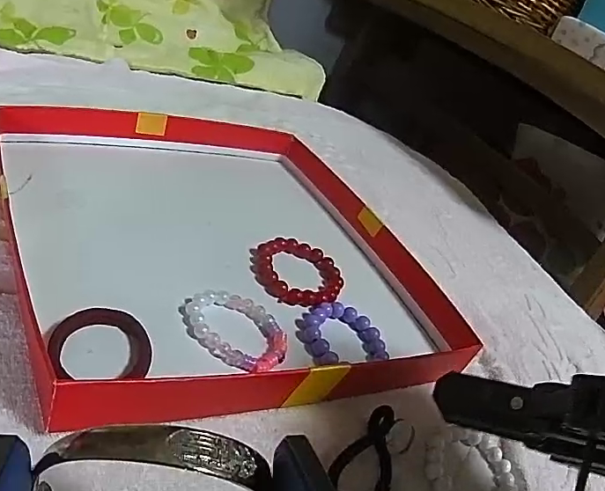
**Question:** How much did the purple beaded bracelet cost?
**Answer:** The photo can't tell us what the purple bracelet cost.

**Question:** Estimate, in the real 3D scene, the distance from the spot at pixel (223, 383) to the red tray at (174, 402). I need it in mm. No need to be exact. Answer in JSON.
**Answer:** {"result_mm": 21}

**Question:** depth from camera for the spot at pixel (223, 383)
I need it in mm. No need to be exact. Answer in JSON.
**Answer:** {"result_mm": 210}

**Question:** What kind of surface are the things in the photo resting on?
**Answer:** They are resting on a soft, white, fabric-covered surface.

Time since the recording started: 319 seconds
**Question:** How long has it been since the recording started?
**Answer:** It has been 319 seconds since the recording started.

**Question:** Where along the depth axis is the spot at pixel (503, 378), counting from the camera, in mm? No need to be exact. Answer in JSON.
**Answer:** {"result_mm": 372}

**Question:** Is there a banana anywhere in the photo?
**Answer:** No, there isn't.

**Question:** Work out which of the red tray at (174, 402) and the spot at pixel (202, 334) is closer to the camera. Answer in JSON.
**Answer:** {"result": "red tray at (174, 402)"}

